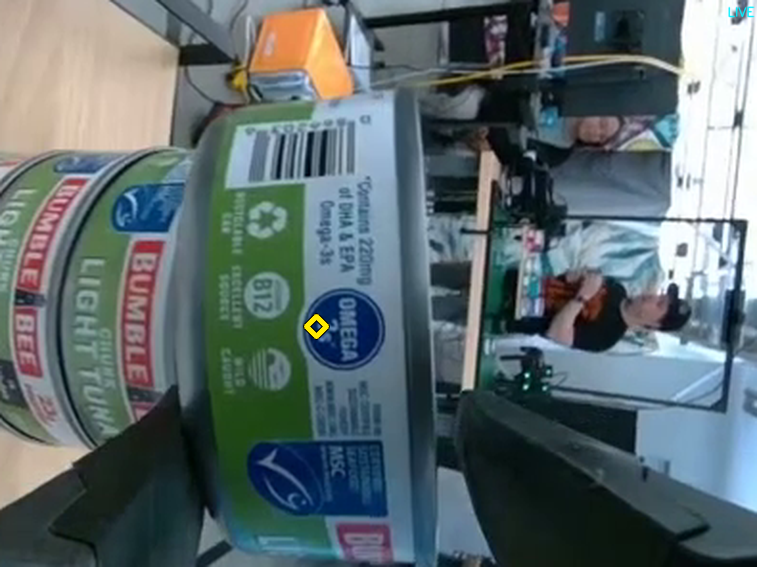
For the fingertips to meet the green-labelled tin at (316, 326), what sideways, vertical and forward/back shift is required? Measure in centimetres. 0.6 cm to the left, then 2.3 cm up, then 1.5 cm back
